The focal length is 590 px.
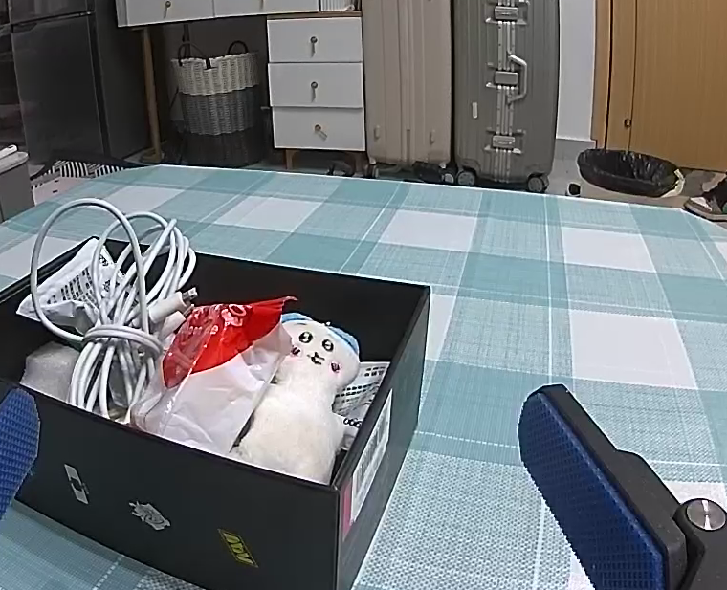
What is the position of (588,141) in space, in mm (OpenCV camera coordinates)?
(916, -585, 2176)

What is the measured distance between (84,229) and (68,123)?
2.010 metres

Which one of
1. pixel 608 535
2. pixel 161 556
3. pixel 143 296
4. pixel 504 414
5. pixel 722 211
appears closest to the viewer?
pixel 608 535

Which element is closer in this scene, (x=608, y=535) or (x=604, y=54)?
(x=608, y=535)

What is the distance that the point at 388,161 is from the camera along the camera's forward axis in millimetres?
1945

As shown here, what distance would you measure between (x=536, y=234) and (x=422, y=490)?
295 millimetres

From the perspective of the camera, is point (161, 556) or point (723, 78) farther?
point (723, 78)

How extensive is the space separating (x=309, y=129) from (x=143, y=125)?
79.6cm

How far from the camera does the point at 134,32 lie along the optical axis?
2.081 meters

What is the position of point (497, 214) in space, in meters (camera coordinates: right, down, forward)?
(0.120, -0.068, 0.508)

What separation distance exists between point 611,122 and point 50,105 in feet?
7.552

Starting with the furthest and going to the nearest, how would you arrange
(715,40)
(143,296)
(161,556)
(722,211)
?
(715,40), (722,211), (143,296), (161,556)

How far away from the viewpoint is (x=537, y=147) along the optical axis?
5.852ft

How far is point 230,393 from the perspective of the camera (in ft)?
0.559

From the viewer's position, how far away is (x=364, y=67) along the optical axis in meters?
1.815

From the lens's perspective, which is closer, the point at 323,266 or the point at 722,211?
the point at 323,266

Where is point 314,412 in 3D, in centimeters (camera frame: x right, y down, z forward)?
(-1.5, 3.8, 18.5)

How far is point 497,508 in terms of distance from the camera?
0.222 metres

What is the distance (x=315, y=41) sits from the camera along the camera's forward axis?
5.933 ft

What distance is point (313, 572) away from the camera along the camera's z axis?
0.513ft

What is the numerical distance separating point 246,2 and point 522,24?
3.028ft

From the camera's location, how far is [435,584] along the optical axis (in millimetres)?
190

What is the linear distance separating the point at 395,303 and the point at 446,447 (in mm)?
71
